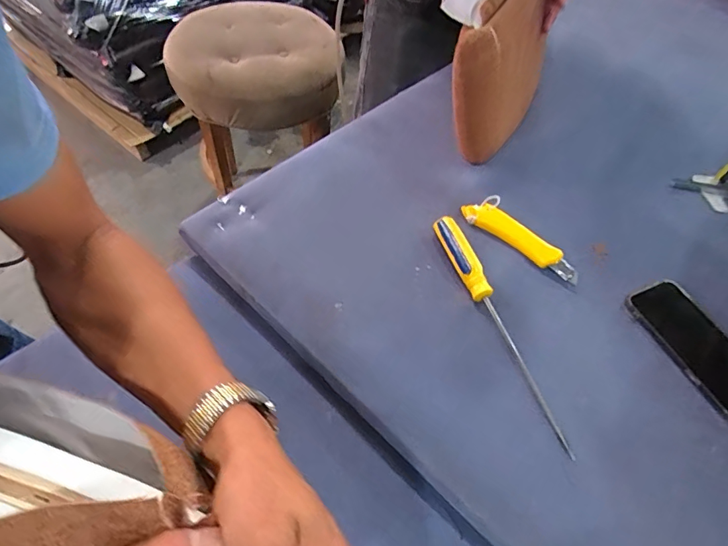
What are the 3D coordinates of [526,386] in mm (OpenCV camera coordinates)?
(167, 117, 456)

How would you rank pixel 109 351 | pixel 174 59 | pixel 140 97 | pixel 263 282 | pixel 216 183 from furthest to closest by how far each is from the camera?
pixel 140 97 → pixel 216 183 → pixel 174 59 → pixel 263 282 → pixel 109 351

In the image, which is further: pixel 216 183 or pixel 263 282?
pixel 216 183

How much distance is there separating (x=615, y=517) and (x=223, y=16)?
4.466 feet

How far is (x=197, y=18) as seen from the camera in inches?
45.80

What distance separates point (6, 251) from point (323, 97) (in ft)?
3.435

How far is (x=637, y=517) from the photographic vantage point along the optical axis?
416mm

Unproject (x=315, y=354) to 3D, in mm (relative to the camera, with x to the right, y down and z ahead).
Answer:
(-53, 89, 484)

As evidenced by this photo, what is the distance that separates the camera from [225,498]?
0.759 ft

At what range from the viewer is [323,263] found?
561mm

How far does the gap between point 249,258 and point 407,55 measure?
61.5cm

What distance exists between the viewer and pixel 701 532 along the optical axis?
1.366 ft

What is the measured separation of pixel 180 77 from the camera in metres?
1.111

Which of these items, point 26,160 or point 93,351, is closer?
point 26,160

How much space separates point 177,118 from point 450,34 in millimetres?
1212

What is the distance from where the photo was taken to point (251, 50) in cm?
116.3

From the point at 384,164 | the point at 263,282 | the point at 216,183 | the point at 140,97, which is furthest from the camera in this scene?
the point at 140,97

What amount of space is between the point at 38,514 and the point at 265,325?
0.334 m

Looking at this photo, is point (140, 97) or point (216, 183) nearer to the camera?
point (216, 183)

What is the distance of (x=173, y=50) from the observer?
3.654 ft

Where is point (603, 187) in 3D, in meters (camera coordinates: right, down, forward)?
(0.358, -0.128, 0.664)

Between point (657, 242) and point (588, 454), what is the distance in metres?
0.316

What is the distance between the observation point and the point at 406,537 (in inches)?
16.73
